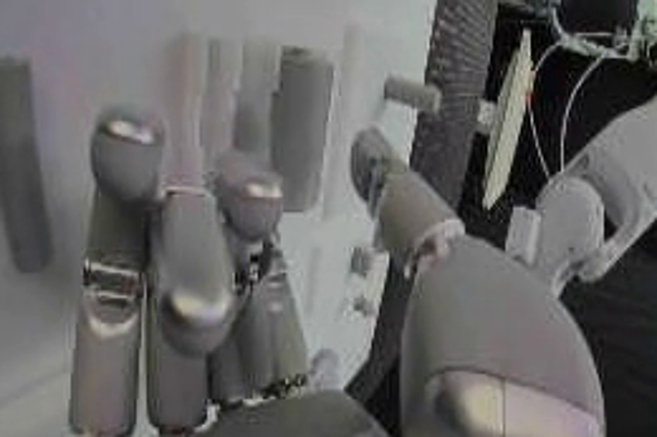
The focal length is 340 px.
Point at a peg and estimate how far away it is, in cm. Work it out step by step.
Location: (304, 127)
Edge pixels: (271, 126), (327, 133)
Apparent size = sqrt((327 - 271)^2 + (133 - 126)^2) = 56 px
Real size: about 2.5 cm
Distance from the camera = focal length * real size / apparent size = 340 * 2.5 / 56 = 15.2 cm
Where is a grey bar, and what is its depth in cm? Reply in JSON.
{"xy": [18, 162], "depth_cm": 7.2}
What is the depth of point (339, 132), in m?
0.22
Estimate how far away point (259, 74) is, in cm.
15.4
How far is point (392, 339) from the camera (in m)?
0.57
